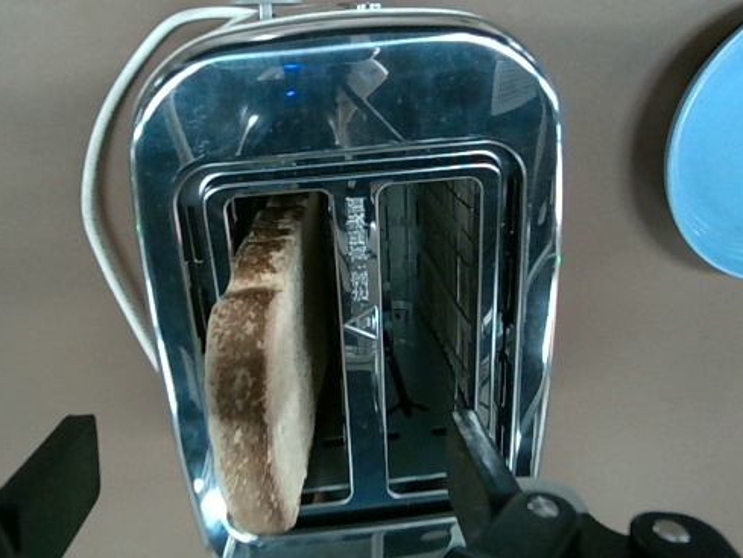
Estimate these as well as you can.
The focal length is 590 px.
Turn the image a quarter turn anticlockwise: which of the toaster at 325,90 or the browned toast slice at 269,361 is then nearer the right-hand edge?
the browned toast slice

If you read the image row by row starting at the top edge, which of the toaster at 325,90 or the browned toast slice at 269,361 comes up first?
the toaster

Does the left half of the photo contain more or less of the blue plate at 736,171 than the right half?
less

